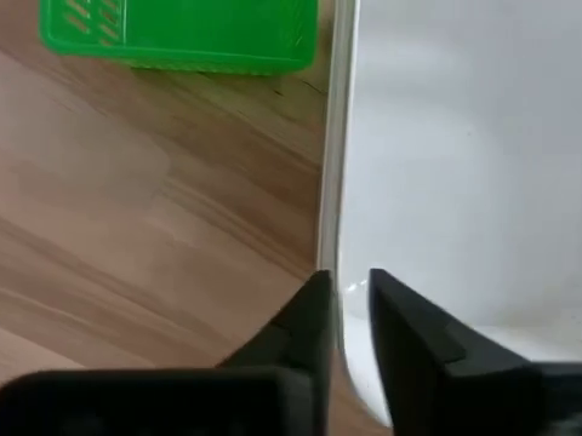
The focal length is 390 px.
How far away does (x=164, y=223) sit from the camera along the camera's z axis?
9.27 inches

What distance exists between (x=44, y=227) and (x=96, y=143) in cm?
5.6

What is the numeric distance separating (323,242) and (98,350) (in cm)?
14.6

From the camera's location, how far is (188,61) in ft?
0.623

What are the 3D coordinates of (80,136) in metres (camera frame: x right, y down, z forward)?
(-0.119, -0.046, 0.230)

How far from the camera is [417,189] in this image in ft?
0.799

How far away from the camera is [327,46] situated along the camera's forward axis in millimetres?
236

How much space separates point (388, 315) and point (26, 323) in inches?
9.17

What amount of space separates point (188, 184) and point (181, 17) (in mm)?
96

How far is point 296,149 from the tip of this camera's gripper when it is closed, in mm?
144

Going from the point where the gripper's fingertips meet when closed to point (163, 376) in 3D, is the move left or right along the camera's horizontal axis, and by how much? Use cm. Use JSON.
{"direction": "left", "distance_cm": 3.0}

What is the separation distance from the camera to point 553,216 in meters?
0.251

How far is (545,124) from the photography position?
0.805ft

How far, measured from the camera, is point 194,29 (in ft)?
0.755

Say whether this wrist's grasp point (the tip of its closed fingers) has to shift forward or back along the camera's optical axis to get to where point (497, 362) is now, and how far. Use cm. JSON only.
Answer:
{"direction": "back", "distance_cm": 5.2}

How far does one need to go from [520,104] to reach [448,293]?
132 mm

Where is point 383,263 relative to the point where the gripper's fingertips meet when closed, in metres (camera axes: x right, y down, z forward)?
(0.040, 0.010, 0.134)

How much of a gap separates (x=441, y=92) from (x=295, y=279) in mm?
148

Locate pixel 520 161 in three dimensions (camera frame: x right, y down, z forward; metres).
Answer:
(0.152, -0.037, 0.248)

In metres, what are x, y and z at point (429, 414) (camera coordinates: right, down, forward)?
(0.022, 0.032, 0.061)

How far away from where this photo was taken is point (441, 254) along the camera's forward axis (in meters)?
0.247

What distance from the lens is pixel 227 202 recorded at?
0.778ft
